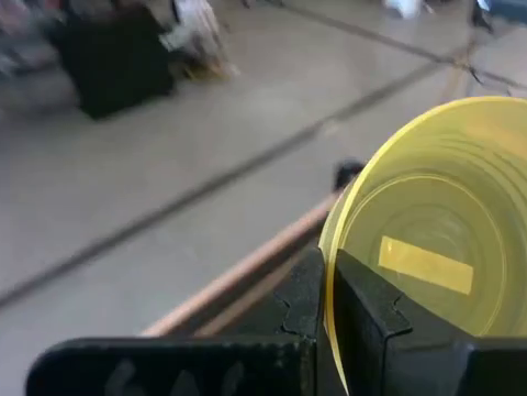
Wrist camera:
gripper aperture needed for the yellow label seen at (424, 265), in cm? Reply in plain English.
The yellow label seen at (424, 265) measures 1.4 centimetres across.
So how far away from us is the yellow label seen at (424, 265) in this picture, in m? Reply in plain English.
Seen from the camera, the yellow label seen at (424, 265) lies at a depth of 0.156 metres.
